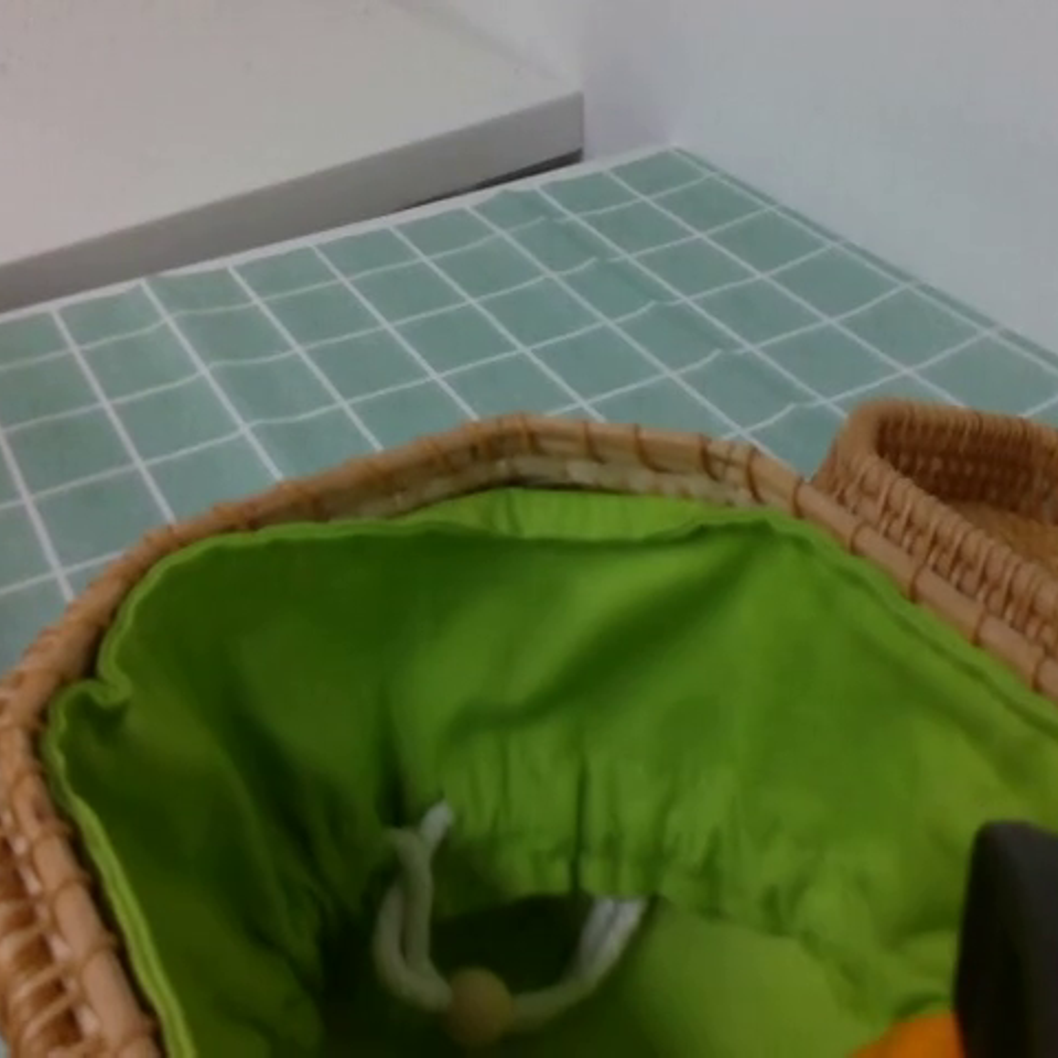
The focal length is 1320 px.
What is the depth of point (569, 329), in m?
0.489
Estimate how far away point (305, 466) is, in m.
0.424
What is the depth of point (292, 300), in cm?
52.4
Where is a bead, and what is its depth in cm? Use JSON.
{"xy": [477, 1003], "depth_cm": 27.0}
